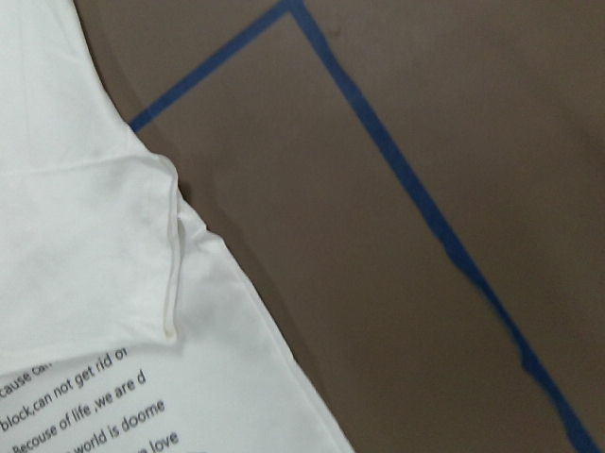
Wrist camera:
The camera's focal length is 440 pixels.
The range from the camera to the point at column 532, row 385 is 22.7 cm.
A string stretched from the point at column 570, row 316 to the point at column 311, row 114 would measure 18.0 cm.
The point at column 489, row 263 lies at a distance from the point at column 358, row 279 of about 7.2 cm.
The real-world distance between the point at column 378, row 52 and the point at column 532, row 385 is approximately 20.2 cm.
From the lens, the point at column 570, row 316 is about 22.3 cm away.
The camera depth at the point at column 358, row 279 is 25.6 cm.
The point at column 311, row 114 has a depth from the camera of 26.8 cm.
